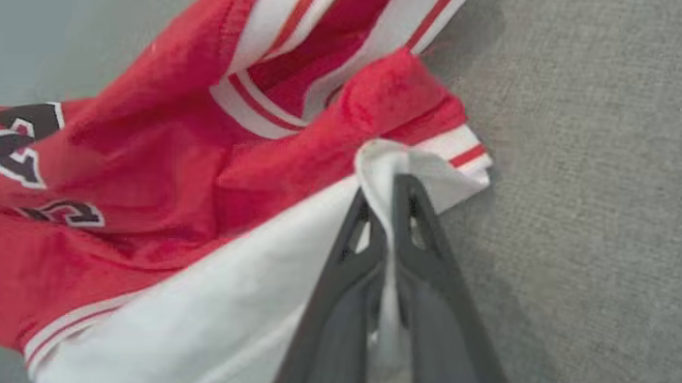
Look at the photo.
What depth does the camera see pixel (217, 97) at (m)? 0.165 m
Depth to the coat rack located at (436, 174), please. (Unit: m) Not in frame
quick check: pixel (125, 217) or the garment located at (190, 345) closer to cam? The garment located at (190, 345)
